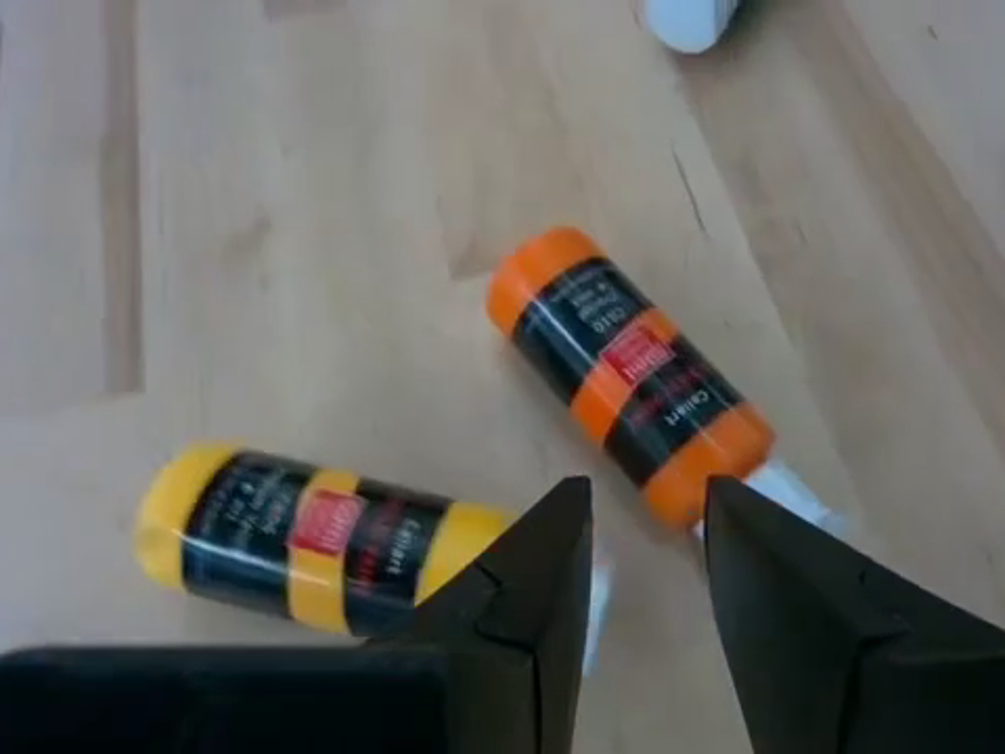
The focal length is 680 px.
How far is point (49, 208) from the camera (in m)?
0.205
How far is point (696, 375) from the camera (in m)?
0.155
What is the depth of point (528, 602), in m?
0.066
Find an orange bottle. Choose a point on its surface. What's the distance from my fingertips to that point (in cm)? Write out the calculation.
Where the fingertips would meet: pixel (650, 501), depth ≈ 11.0 cm
Orange bottle: pixel (658, 407), depth ≈ 15.1 cm
Ahead = object depth − fingertip depth = 15.1 − 11.0 = 4.1 cm
Right of the fingertips ≈ 0.6 cm
Down from the fingertips ≈ -1.4 cm
Total distance = √(ahead² + right² + down²) = √(4.1² + 0.6² + (-1.4)²) = 4.4 cm
